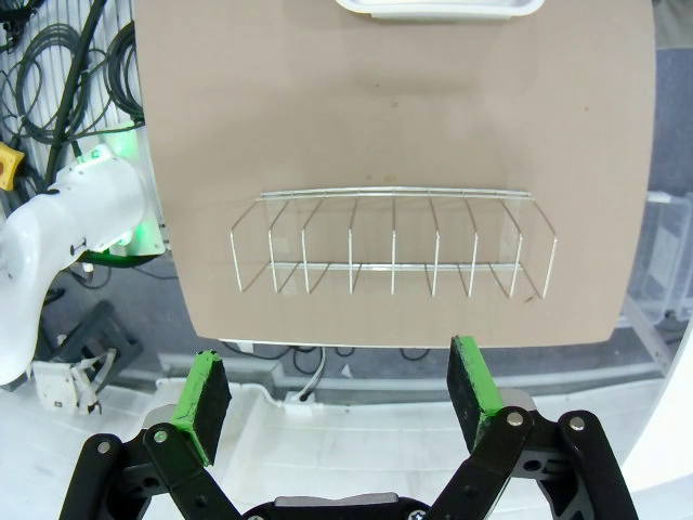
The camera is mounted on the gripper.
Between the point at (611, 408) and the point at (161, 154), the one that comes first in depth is the point at (161, 154).
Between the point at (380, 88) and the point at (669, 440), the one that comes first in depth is the point at (380, 88).
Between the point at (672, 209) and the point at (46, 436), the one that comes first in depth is the point at (672, 209).
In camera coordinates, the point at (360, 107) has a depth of 38.4 cm.
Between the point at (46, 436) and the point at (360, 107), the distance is 238.8 cm.
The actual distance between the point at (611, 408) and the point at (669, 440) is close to 105.8 cm.
